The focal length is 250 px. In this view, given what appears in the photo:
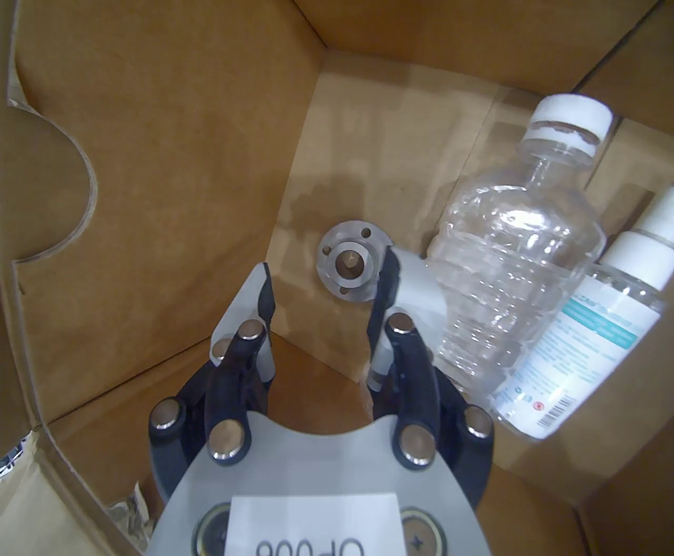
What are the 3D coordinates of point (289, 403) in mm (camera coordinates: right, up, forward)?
(-27, -89, 165)

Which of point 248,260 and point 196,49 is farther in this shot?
point 248,260

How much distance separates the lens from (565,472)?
14.8 centimetres

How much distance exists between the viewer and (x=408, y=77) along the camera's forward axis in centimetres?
14.6

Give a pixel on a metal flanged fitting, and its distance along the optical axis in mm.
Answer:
(348,262), 177 mm

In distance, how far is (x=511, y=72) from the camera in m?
0.117

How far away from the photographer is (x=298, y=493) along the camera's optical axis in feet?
0.165

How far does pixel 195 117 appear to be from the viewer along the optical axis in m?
0.111

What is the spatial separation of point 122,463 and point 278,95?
205 millimetres

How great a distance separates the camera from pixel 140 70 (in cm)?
8.5

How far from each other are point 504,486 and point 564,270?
0.154 meters

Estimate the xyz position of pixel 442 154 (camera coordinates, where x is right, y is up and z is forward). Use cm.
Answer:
(6.6, 6.7, 14.6)

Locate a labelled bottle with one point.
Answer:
(594, 337)

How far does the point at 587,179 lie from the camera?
0.119 metres

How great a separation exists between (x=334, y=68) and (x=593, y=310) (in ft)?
0.641

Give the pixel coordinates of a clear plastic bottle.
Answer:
[511,262]

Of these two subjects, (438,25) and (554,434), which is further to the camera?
(554,434)

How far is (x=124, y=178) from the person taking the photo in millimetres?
97

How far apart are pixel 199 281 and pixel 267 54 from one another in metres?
0.134

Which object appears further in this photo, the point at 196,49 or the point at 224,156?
the point at 224,156
